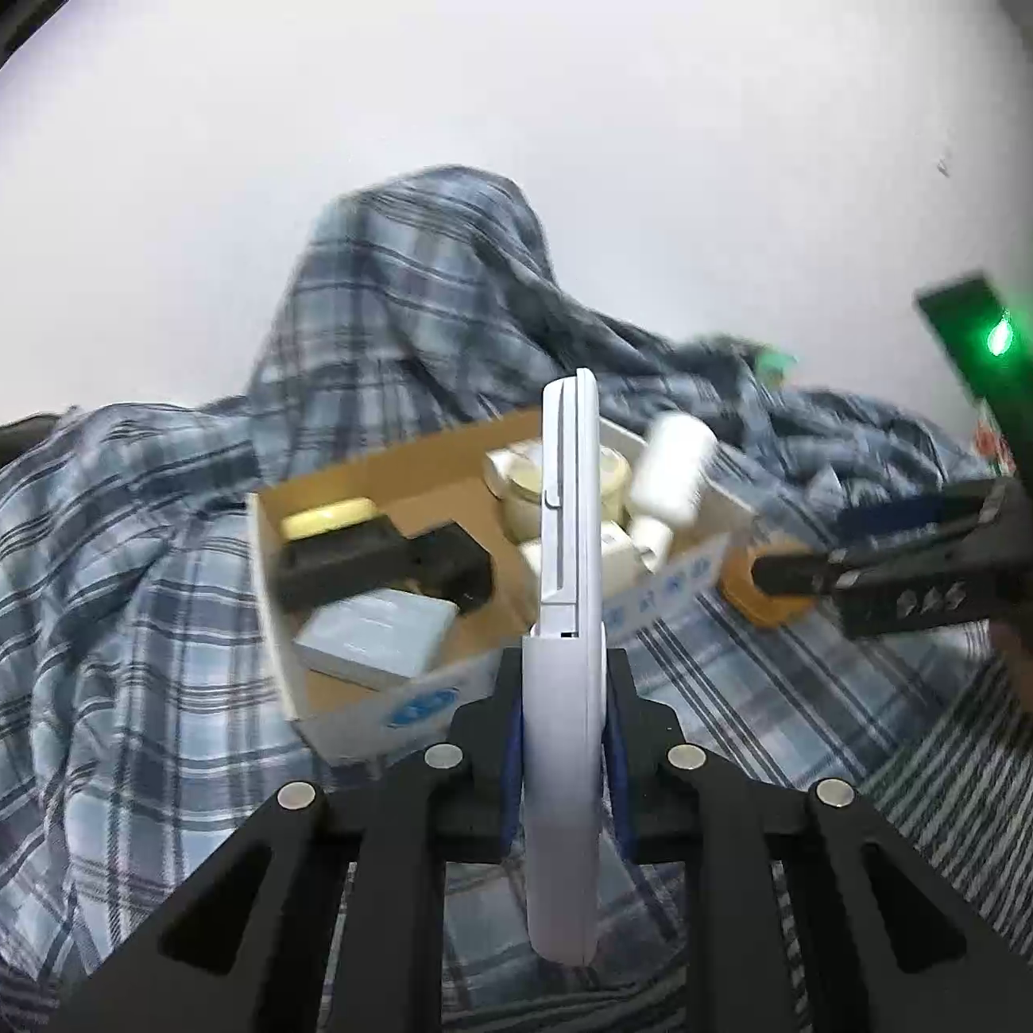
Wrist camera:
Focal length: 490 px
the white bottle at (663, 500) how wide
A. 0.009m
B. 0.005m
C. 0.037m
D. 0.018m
C. 0.037m
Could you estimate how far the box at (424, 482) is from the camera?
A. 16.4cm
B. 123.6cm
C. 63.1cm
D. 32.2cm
D. 32.2cm
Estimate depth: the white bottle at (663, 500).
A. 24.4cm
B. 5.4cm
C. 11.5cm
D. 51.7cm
A. 24.4cm
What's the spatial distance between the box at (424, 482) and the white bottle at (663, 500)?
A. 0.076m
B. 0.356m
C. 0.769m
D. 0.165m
D. 0.165m
